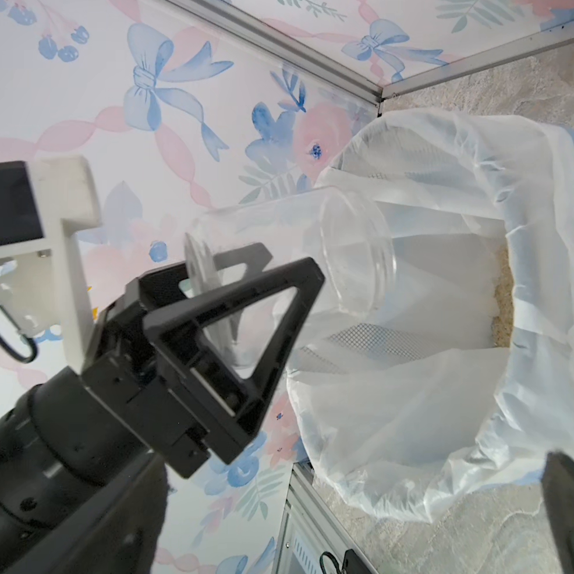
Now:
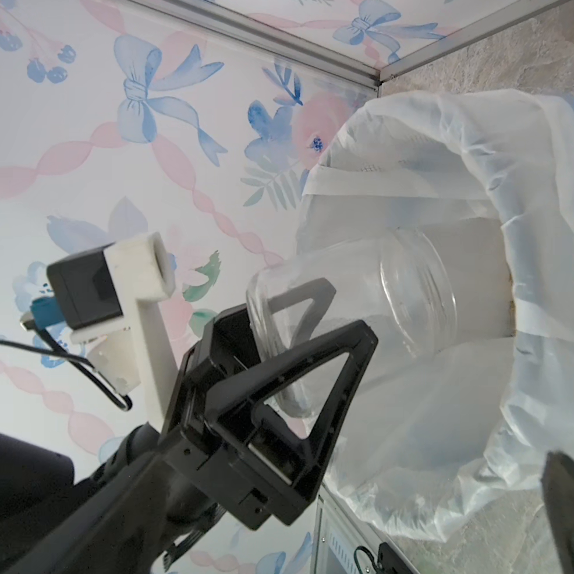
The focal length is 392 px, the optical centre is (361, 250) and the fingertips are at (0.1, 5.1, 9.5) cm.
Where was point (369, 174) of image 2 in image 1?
[377, 181]
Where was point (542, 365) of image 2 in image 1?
[535, 359]
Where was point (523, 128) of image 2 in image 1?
[529, 150]
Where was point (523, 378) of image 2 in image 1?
[517, 369]
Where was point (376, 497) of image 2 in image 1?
[365, 483]
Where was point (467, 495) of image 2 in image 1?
[458, 476]
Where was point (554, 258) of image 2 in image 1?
[550, 266]
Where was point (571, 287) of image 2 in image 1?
[563, 294]
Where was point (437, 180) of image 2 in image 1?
[439, 194]
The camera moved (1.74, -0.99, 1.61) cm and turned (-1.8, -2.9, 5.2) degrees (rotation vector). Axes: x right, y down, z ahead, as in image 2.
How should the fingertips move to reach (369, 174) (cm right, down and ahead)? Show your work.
Match in image 1: (377, 181)
Lens distortion: small
Without the rotation = (377, 181) rotated by (1.8, 2.9, -5.2) degrees = (390, 166)
Shift in x = 390 - 369 = 21 px
Pixels from centre = 390 - 361 = 29 px
Depth = (focal length × move right - pixels from centre × move ahead) / shift = (392 × 1.74 - 29 × 1.61) / 21 = (682.08 - 46.69) / 21 = 635.39 / 21 = 30.3 cm
Right of the camera ≈ 0.6 cm
Down from the camera ≈ -5.5 cm
From the fingertips = (right, down, depth) - fingertips = (0.6, -5.5, 30.3) - (0.1, 5.1, 9.5) = (0.5, -10.6, 20.8) cm
Between the fingers? no
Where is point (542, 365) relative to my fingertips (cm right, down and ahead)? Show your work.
Match in image 1: (535, 359)
Lens distortion: small
Without the rotation = (535, 359) rotated by (1.8, 2.9, -5.2) degrees = (567, 331)
Shift in y = 331 - 365 = -34 px
Pixels from centre = 331 - 250 = 81 px
Depth = (focal length × move down - pixels from centre × move ahead) / shift = (392 × (-0.99) - 81 × 1.61) / (-34) = (-388.08 - 130.41) / (-34) = -518.49 / (-34) = 15.2 cm
Right of the camera ≈ 7.0 cm
Down from the camera ≈ 4.2 cm
From the fingertips = (right, down, depth) - fingertips = (7.0, 4.2, 15.2) - (0.1, 5.1, 9.5) = (6.9, -0.9, 5.7) cm
Between the fingers? no
